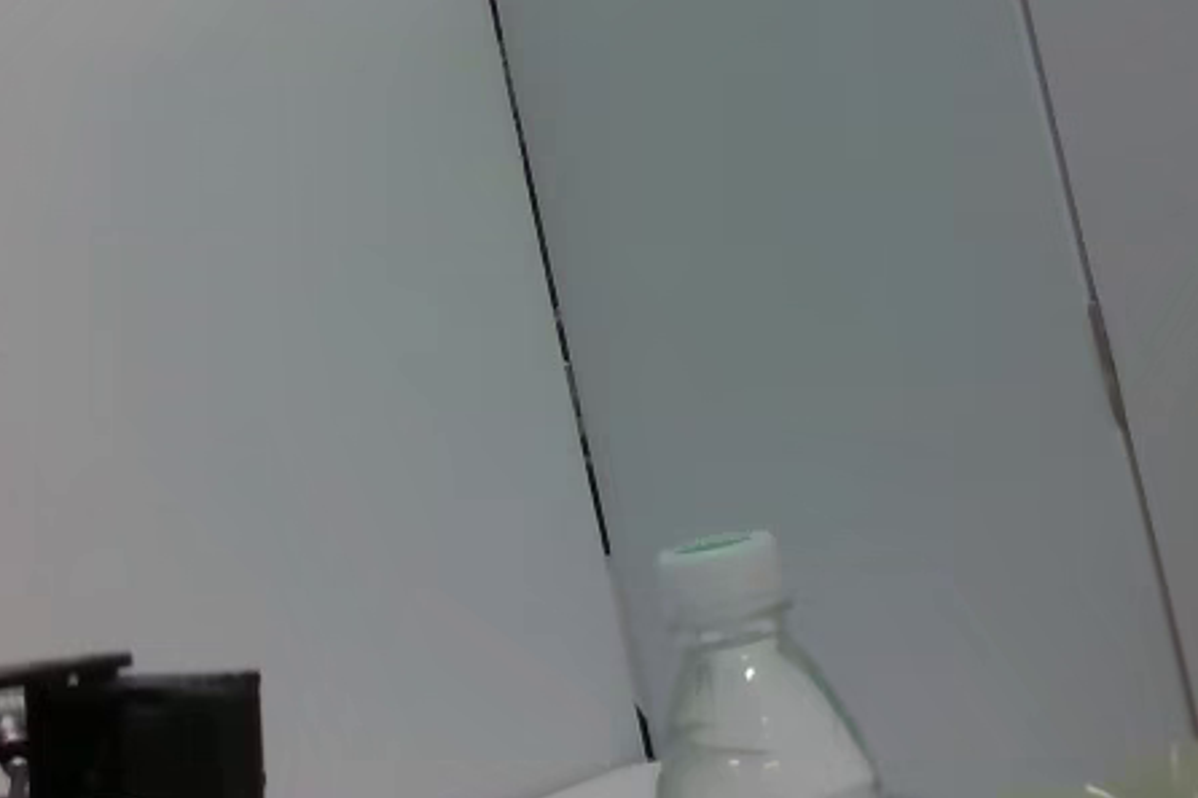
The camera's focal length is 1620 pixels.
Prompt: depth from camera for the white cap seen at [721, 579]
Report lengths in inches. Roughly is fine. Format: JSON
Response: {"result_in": 16}

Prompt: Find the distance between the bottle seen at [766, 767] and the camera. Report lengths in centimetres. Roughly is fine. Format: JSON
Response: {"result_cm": 40}

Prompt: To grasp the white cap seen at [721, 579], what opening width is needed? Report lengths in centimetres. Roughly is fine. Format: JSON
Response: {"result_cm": 3}

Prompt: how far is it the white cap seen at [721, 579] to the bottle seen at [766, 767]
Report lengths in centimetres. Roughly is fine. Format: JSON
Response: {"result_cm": 5}

